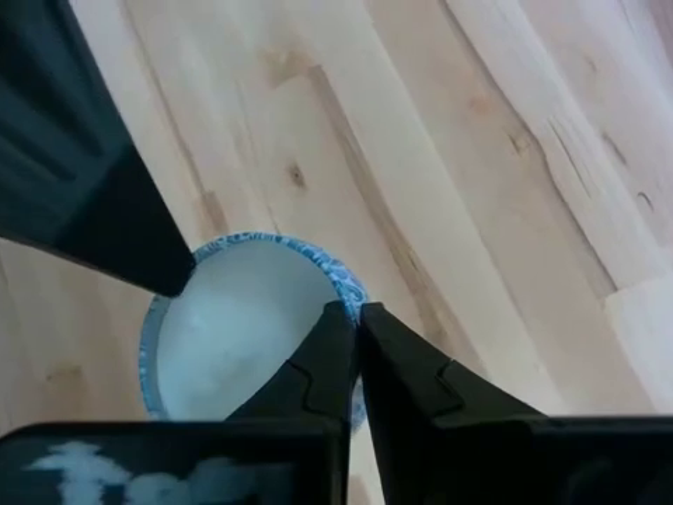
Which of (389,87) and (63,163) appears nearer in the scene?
(63,163)

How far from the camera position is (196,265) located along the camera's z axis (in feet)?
0.40

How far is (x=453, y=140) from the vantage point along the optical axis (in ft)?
0.99

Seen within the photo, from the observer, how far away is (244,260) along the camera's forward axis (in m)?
0.12

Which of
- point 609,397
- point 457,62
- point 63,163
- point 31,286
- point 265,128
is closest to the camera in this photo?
point 63,163

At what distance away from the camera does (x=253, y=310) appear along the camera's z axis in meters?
0.12

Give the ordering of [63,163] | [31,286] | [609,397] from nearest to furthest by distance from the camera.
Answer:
[63,163] → [609,397] → [31,286]

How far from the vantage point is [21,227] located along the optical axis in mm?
80

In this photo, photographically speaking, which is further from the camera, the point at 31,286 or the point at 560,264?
the point at 31,286

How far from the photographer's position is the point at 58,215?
8.6cm

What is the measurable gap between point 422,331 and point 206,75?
0.25 m

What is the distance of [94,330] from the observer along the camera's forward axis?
13.65 inches

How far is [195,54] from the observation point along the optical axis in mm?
348

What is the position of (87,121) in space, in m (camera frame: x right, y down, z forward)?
(-0.050, -0.026, 0.089)

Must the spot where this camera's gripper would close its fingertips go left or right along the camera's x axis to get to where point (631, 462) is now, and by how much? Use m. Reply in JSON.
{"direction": "right", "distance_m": 0.016}

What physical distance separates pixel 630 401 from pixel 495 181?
5.92 inches

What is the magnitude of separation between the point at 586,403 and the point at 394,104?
0.22m

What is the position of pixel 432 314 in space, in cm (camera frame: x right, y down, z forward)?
(6.1, 4.0, 29.5)

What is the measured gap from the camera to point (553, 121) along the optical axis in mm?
290

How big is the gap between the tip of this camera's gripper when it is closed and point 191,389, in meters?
0.05

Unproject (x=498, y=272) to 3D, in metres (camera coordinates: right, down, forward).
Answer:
(0.101, 0.013, 0.289)

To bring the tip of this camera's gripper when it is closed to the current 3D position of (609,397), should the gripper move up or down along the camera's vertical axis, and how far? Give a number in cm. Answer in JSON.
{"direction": "down", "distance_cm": 6.6}

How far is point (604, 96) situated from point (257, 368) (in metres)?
0.28

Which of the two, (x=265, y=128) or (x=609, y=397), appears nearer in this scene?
(x=609, y=397)

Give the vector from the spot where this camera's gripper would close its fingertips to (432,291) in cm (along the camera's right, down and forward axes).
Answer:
(5.5, 0.7, 18.7)

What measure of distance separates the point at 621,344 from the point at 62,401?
39.4cm

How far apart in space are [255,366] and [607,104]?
277 mm
